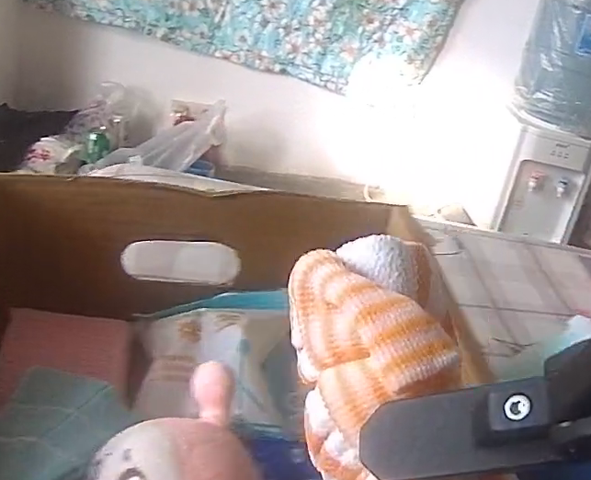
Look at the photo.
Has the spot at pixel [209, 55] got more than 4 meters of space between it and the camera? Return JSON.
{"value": false}
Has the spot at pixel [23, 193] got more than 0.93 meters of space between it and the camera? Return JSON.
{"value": false}
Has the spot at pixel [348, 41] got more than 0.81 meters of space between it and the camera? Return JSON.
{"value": true}
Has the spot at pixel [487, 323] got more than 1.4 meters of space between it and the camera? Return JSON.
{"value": false}
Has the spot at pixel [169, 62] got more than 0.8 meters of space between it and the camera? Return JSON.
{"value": true}
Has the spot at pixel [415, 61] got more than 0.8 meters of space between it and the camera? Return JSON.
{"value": true}
